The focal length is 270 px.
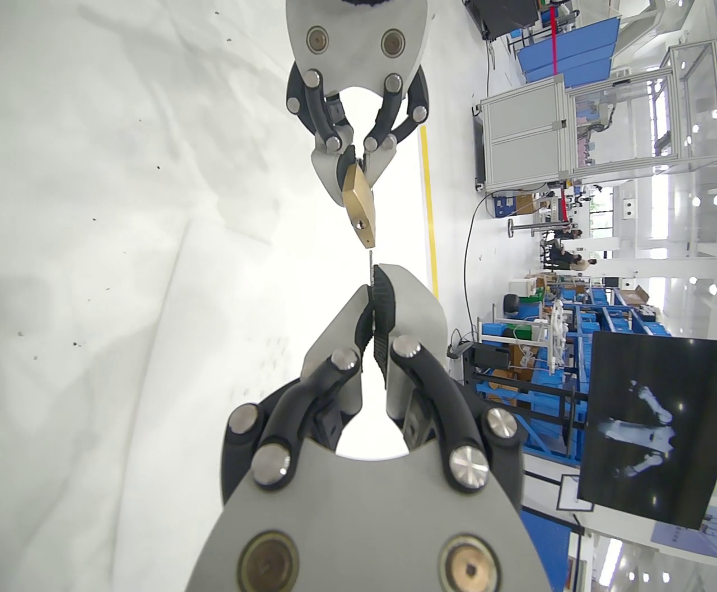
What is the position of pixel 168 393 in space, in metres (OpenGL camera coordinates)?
(-0.149, -0.085, -0.197)

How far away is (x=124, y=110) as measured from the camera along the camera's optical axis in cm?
17.3

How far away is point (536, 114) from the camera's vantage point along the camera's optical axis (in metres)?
2.439

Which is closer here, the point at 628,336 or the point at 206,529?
the point at 206,529

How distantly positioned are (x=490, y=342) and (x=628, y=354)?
127.6cm

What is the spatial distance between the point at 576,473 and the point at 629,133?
326.0cm

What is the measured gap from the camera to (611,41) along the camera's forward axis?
440.2cm

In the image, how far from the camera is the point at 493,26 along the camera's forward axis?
116.53 inches

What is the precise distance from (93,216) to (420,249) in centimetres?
44.7

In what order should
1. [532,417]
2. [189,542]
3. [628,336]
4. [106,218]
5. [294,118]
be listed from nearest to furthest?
[106,218], [189,542], [294,118], [628,336], [532,417]

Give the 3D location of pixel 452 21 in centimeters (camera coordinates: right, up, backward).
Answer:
(86.3, 249.9, -237.0)

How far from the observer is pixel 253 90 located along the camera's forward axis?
24.7 cm

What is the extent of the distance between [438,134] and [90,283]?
8.027 ft

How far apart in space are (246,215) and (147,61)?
0.441 feet

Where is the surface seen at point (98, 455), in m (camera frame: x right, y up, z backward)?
(-0.181, -0.118, -0.163)

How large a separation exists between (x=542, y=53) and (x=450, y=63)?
4.335m

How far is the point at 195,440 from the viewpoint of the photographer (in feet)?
0.688

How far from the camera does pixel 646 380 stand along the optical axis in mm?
1628

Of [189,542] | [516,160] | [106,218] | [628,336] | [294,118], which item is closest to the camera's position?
[106,218]

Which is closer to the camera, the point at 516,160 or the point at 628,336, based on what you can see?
the point at 628,336

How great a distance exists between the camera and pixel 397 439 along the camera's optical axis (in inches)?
17.56

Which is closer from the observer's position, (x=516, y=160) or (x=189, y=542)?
(x=189, y=542)

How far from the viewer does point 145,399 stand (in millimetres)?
185
